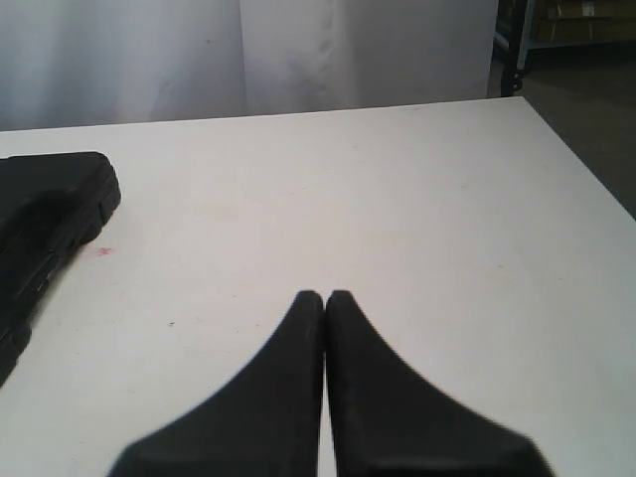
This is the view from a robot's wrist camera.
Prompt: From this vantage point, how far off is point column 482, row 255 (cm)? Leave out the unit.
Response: 40.6

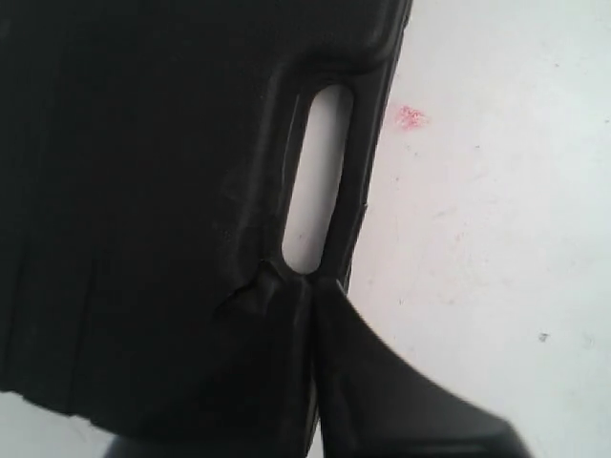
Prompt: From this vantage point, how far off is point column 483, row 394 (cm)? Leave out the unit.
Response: 24.4

